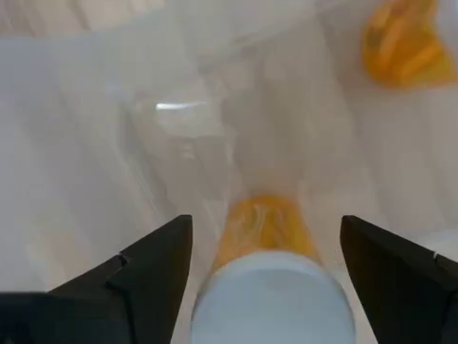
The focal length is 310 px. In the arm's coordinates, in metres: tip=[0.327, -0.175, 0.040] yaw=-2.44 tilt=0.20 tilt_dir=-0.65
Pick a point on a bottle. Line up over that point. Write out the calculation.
Bottle: pixel (271, 277)
Where the gripper would land: (271, 227)
Gap right in the image ~ -0.001 m
Gap up in the image ~ -0.004 m
Image right, in the arm's axes = (cos(yaw), sin(yaw)) = (cos(-2.44), sin(-2.44)) = (-0.764, -0.645)
Image up, in the arm's axes = (-sin(yaw), cos(yaw)) = (0.645, -0.764)
Move = gap right * image right + gap up * image up = -0.001 * (-0.764, -0.645) + (-0.004) * (0.645, -0.764) = (-0.002, 0.004) m
Goal = tip + move = (0.327, -0.175) + (-0.002, 0.004) = (0.325, -0.171) m
Distance to move = sqrt((-0.002)**2 + 0.004**2) = 0.004 m
Lined up before the move (within 0.02 m)? 0.004 < 0.02, so yes
